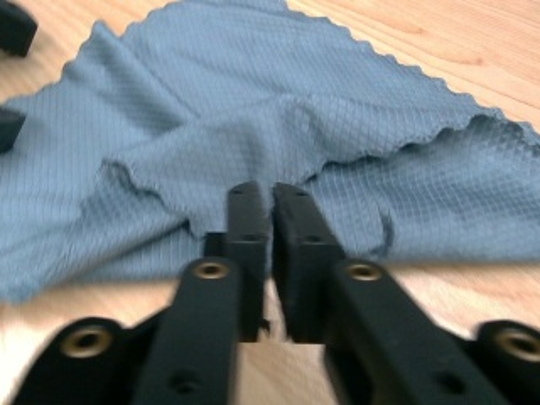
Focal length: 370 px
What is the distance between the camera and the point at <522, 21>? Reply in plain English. 21.1 cm, roughly.
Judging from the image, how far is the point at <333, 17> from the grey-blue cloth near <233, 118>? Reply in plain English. 12.0 cm or so.
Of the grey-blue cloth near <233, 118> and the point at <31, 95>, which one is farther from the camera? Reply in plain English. The point at <31, 95> is deeper.
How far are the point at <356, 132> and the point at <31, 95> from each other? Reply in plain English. The distance is about 14.6 cm.
